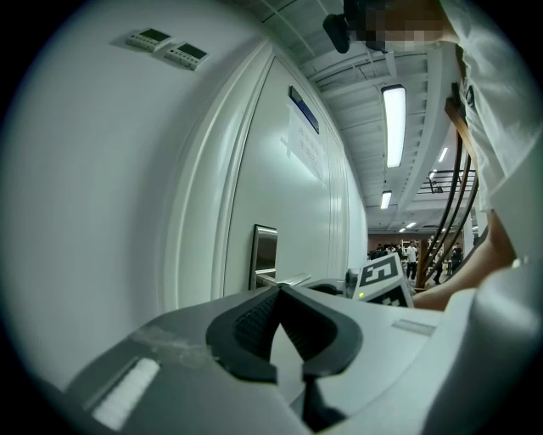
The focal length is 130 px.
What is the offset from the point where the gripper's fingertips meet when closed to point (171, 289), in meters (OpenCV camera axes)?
(-0.141, 0.039, 0.020)

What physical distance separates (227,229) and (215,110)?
22.4cm

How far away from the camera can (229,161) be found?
0.229m

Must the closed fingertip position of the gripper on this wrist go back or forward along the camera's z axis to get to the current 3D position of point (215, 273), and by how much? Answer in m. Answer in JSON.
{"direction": "forward", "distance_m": 0.093}

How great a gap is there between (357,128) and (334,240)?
4.780 ft

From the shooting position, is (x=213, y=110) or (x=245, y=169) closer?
(x=213, y=110)

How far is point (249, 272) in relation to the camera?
264 mm

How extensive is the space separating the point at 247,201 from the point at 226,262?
132 millimetres

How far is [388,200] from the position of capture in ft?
7.055

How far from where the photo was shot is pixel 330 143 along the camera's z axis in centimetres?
79.2

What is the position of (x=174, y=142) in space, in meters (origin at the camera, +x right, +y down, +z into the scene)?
(-0.156, -0.121, 0.155)

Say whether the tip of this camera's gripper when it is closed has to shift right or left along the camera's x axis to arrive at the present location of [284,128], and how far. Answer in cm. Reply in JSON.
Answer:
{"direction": "right", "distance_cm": 3.2}

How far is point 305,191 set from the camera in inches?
18.45

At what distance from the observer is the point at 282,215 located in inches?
14.18

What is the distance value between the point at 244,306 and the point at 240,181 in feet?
0.777

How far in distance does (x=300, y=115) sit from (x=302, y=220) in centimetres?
48.2

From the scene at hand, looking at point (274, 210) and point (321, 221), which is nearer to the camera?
point (274, 210)

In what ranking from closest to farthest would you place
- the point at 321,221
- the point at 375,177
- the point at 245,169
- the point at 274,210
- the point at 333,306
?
the point at 333,306 → the point at 245,169 → the point at 274,210 → the point at 321,221 → the point at 375,177

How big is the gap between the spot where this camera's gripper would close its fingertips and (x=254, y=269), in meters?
0.173

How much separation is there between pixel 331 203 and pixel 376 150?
5.342 feet

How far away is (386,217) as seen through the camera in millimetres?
3462

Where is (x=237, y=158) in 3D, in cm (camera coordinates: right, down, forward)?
(-7.3, -12.7, 24.8)

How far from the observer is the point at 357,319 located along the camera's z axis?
0.045 m

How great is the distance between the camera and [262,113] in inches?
12.21

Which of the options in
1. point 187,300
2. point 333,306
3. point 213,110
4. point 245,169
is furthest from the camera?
point 245,169

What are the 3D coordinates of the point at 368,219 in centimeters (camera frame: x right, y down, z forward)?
(331.6, 2.1, 385.2)

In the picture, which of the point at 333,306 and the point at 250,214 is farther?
the point at 250,214
